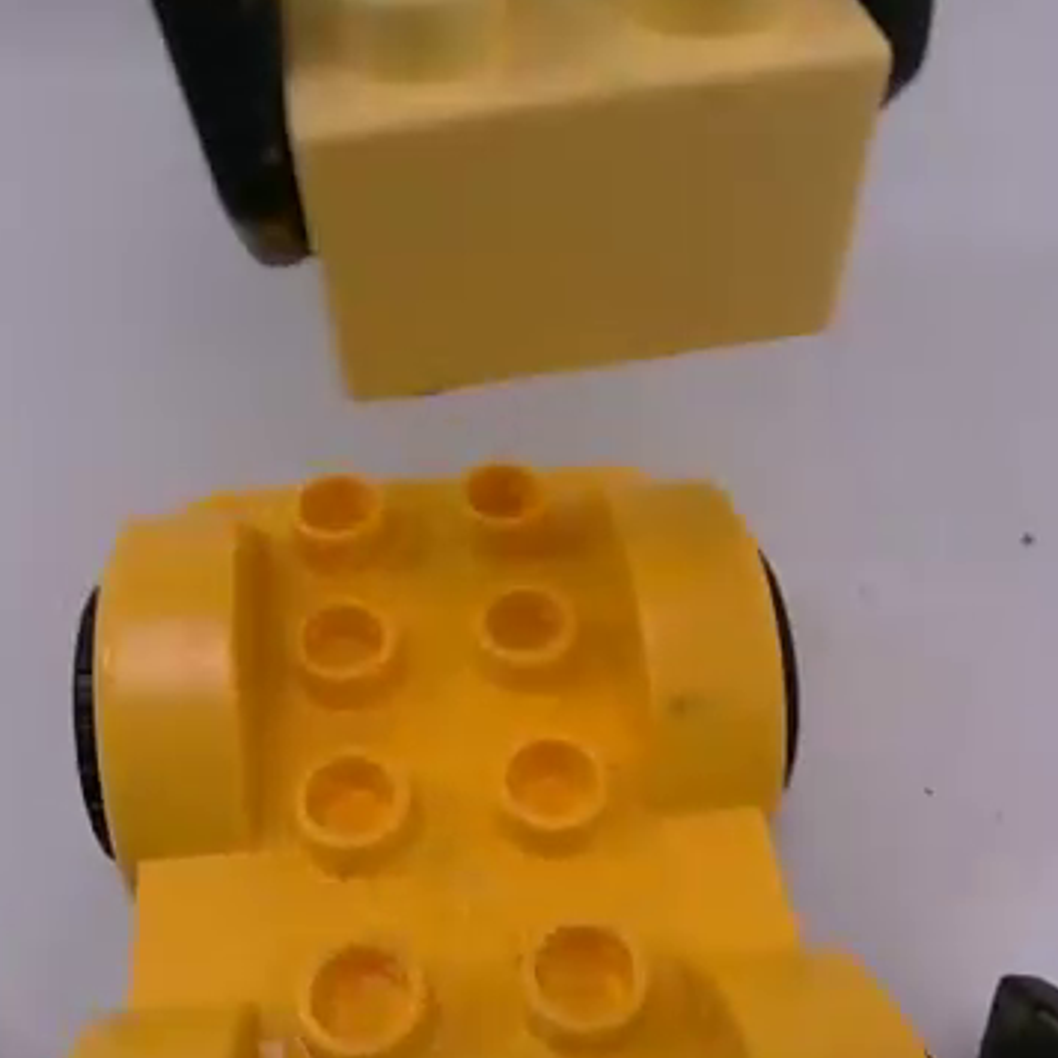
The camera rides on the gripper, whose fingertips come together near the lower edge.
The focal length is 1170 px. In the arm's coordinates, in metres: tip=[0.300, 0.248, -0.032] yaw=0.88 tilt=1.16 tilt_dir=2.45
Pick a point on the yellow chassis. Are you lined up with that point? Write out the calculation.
Yellow chassis: pixel (453, 875)
Going straight down, the gripper lands at: (461, 1050)
Gap right in the image ≈ 0.000 m
Gap up in the image ≈ 0.010 m
Image right, in the arm's axes = (cos(yaw), sin(yaw)) = (cos(0.88), sin(0.88)) = (0.637, 0.771)
Image up, in the arm's axes = (-sin(yaw), cos(yaw)) = (-0.771, 0.637)
Move = gap right × image right + gap up × image up = 0.000 × (0.637, 0.771) + 0.010 × (-0.771, 0.637) = (-0.008, 0.006) m
New position = tip + move = (0.300, 0.248) + (-0.008, 0.006) = (0.292, 0.254) m
Length of the move = √((-0.008)² + 0.006²) = 0.010 m
Lined up (within 0.02 m)? 0.010 < 0.02, so yes
